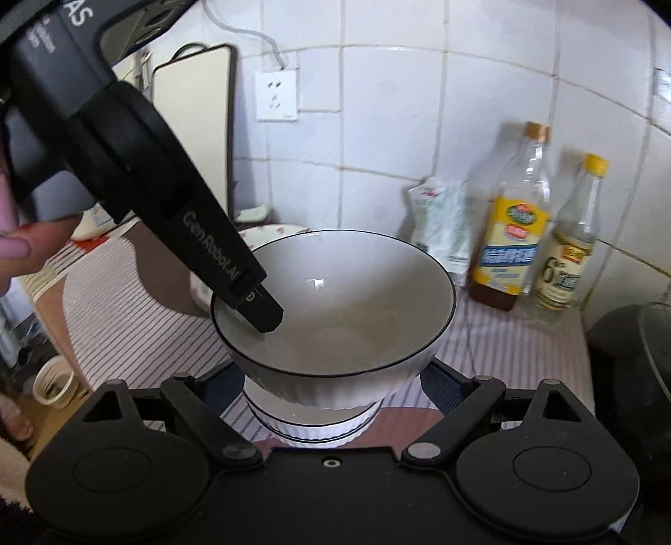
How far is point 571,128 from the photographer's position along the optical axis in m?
0.27

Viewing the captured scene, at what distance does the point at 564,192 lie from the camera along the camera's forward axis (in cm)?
32.2

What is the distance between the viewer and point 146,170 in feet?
0.23

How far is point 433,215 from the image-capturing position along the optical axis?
411 millimetres

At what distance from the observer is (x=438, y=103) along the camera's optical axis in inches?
13.65

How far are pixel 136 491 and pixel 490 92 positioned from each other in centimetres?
45.8

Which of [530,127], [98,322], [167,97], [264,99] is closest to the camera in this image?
[530,127]

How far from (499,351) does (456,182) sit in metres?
0.23

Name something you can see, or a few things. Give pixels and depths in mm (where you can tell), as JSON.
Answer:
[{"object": "small cup", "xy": [53, 381]}, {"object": "held bowl", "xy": [348, 318], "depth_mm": 169}]

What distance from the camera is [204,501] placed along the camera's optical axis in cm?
4.3

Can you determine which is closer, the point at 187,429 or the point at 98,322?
the point at 187,429

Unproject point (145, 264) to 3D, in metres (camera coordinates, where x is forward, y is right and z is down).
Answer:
(0.471, -0.324, -0.046)

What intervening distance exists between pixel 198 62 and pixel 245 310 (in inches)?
22.71

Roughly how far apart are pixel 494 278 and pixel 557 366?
147 mm

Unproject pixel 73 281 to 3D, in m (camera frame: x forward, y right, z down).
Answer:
(0.431, -0.479, -0.017)

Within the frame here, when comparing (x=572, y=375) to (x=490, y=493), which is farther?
(x=572, y=375)

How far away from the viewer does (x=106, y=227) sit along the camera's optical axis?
1.869ft

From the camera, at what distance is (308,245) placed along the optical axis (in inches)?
7.00
